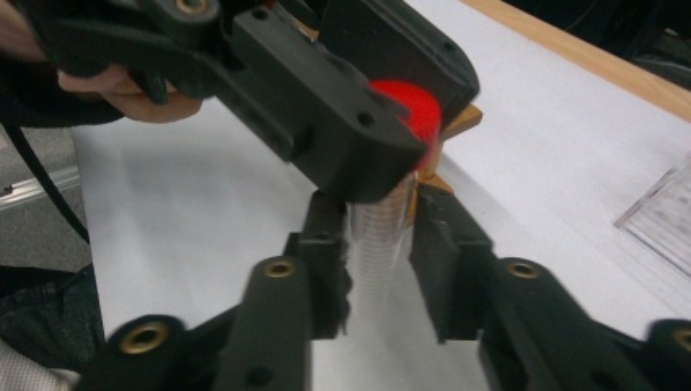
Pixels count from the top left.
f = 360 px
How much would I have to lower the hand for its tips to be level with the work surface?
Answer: 4.8 inches.
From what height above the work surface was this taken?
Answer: 8.4 inches.
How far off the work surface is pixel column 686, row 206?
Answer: 1.4 inches.
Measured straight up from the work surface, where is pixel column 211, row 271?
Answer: 0.0 inches.
